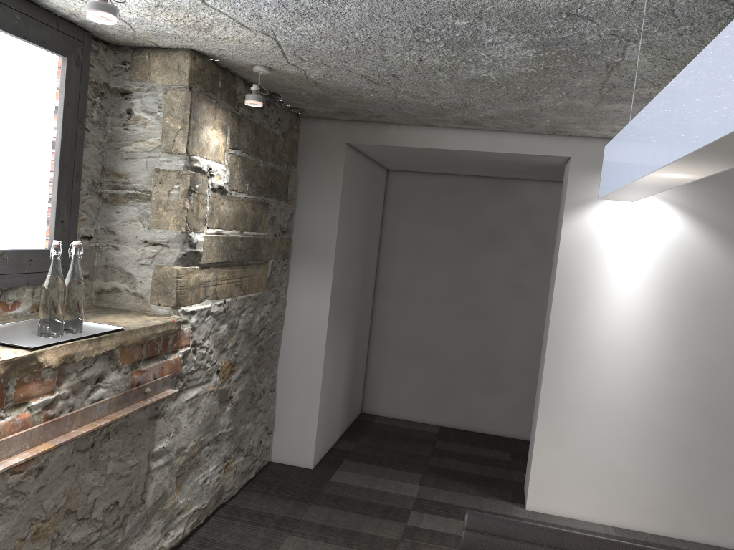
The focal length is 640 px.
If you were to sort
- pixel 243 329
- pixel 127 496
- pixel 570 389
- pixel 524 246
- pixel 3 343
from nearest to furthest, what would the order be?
1. pixel 3 343
2. pixel 127 496
3. pixel 243 329
4. pixel 570 389
5. pixel 524 246

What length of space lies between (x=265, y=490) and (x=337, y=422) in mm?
974

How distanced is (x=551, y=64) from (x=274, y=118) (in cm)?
161

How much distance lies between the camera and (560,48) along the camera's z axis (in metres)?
2.03

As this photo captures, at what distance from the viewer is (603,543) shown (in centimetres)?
151

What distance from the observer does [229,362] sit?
3.18 metres

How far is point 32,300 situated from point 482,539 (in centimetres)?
177

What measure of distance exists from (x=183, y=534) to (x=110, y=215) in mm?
1461

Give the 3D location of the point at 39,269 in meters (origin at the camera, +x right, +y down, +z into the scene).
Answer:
(-1.19, -0.02, 2.32)

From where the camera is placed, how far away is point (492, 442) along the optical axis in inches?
191

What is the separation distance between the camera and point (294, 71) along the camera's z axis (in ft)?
8.95

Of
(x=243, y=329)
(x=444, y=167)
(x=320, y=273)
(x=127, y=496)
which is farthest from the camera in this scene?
(x=444, y=167)

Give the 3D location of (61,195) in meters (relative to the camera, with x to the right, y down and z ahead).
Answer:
(-1.14, -0.30, 2.38)

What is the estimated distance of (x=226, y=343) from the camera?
3124mm

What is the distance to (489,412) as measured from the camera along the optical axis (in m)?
5.05

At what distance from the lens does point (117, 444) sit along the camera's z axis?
2.31m

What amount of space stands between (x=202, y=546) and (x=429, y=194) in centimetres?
314

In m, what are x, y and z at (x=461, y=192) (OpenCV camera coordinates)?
(0.74, -0.65, 5.02)

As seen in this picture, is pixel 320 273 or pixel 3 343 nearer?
pixel 3 343

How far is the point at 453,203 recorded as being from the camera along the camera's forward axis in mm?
5035

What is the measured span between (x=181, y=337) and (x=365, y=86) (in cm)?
136

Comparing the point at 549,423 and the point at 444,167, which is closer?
the point at 549,423
